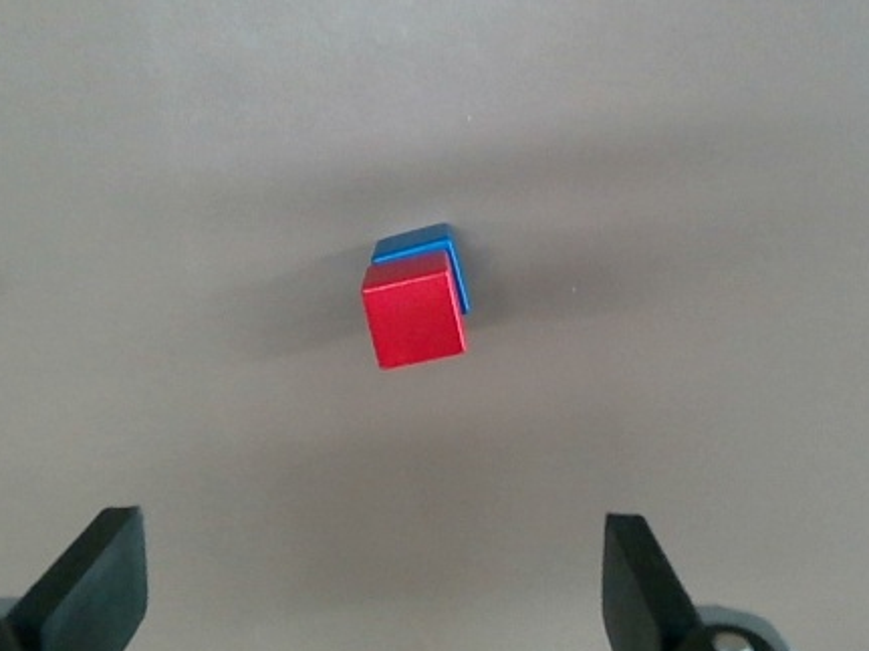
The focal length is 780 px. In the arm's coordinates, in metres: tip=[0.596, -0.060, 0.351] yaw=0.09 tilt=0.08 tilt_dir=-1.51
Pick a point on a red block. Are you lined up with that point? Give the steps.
Red block: at (412, 293)
Going straight down, the gripper lands at: (410, 241)
Offset right in the picture ≈ 0.001 m
Offset up in the picture ≈ -0.017 m
Picture right, in the arm's axes = (cos(yaw), sin(yaw)) = (cos(0.09), sin(0.09)) = (0.996, 0.090)
Picture up, in the arm's axes = (-sin(yaw), cos(yaw)) = (-0.090, 0.996)
Move = offset right · picture right + offset up · picture up = 0.001 · (0.996, 0.090) + (-0.017) · (-0.090, 0.996) = (0.003, -0.017) m
New position = tip + move = (0.596, -0.060) + (0.003, -0.017) = (0.599, -0.077) m
Length of the move = √(0.003² + (-0.017)²) = 0.017 m
Lined up (within 0.02 m)? 0.017 < 0.02, so yes
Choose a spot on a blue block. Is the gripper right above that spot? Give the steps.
Blue block: at (424, 240)
Going straight down, the gripper lands at: (410, 241)
Offset right in the picture ≈ 0.009 m
Offset up in the picture ≈ 0.000 m
Picture right, in the arm's axes = (cos(yaw), sin(yaw)) = (cos(0.09), sin(0.09)) = (0.996, 0.090)
Picture up, in the arm's axes = (-sin(yaw), cos(yaw)) = (-0.090, 0.996)
Move = offset right · picture right + offset up · picture up = 0.009 · (0.996, 0.090) + 0.000 · (-0.090, 0.996) = (0.009, 0.001) m
New position = tip + move = (0.596, -0.060) + (0.009, 0.001) = (0.605, -0.059) m
Length of the move = √(0.009² + 0.001²) = 0.009 m
Lined up (within 0.02 m)? 0.009 < 0.02, so yes
